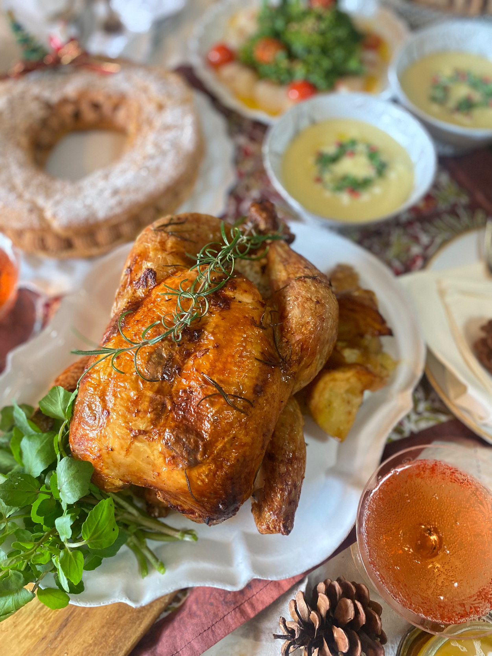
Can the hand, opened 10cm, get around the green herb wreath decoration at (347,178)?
yep

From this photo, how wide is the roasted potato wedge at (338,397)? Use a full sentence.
Width-wise, the roasted potato wedge at (338,397) comes in at 3.6cm.

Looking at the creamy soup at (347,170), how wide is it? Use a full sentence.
The real-world width of the creamy soup at (347,170) is close to 12.0cm.

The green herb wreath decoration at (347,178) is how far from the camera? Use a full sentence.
The distance from the camera to the green herb wreath decoration at (347,178) is 57.4cm.

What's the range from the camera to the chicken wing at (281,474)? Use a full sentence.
The camera is separated from the chicken wing at (281,474) by 38.4cm.

